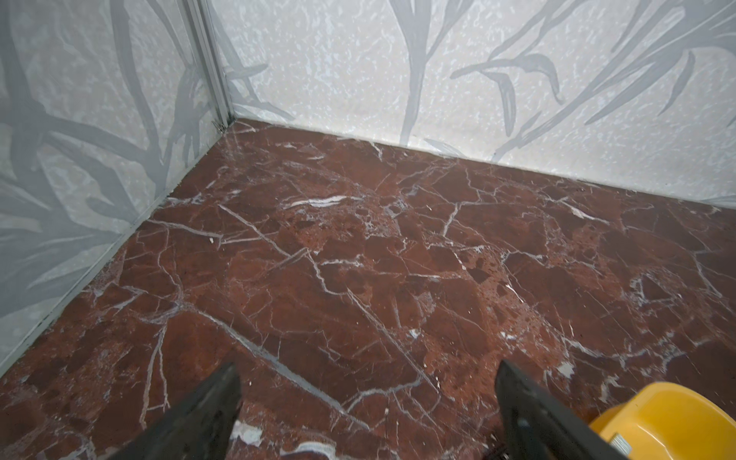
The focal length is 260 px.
[INFO] alignment offset from the tool axis to the tray seen at (669,414): right 28.5 cm and down 16.6 cm
[INFO] TCP to the tray seen at (669,414) along tool axis: 7.8 cm
